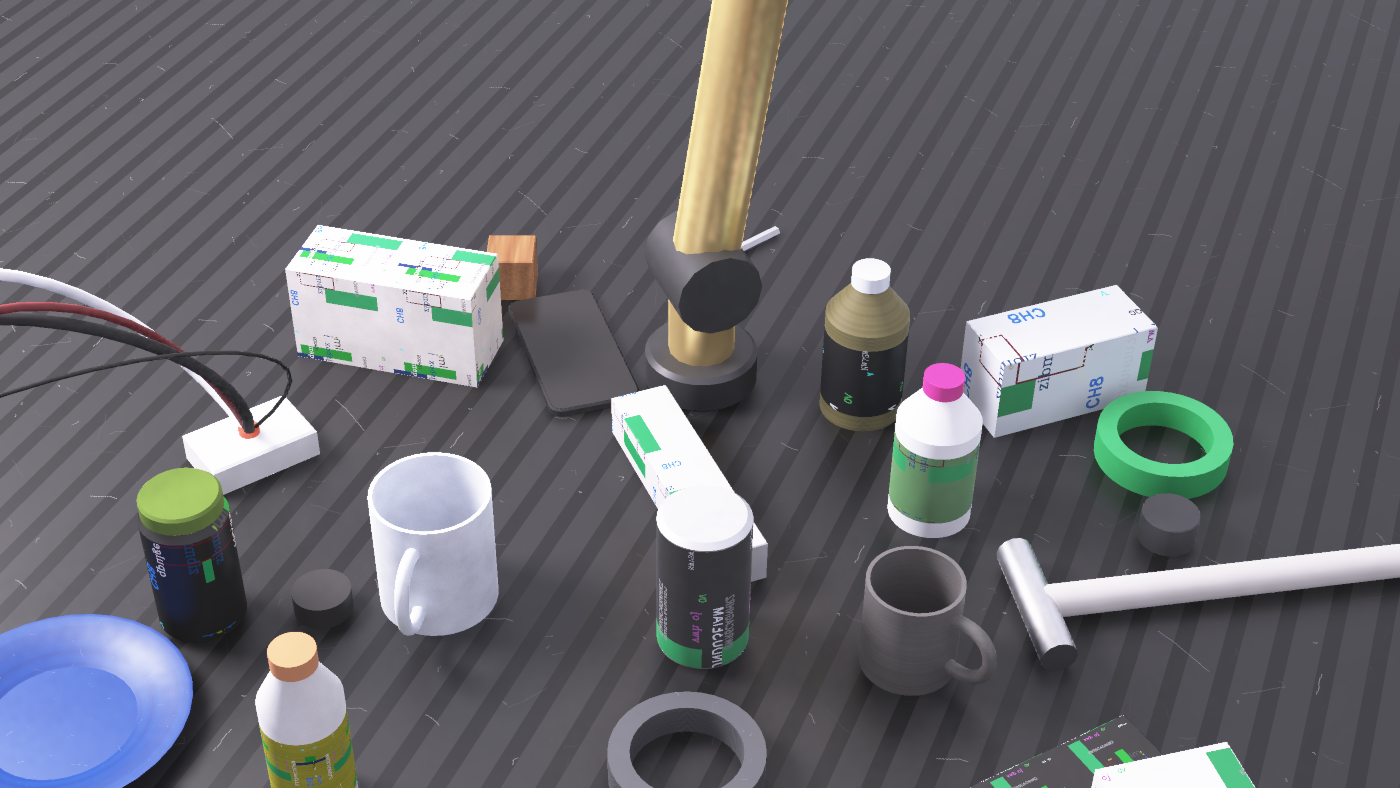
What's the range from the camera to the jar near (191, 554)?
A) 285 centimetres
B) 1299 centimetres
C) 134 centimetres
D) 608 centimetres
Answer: C)
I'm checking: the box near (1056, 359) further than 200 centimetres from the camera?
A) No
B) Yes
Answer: A)
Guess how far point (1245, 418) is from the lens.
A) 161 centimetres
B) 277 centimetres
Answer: A)
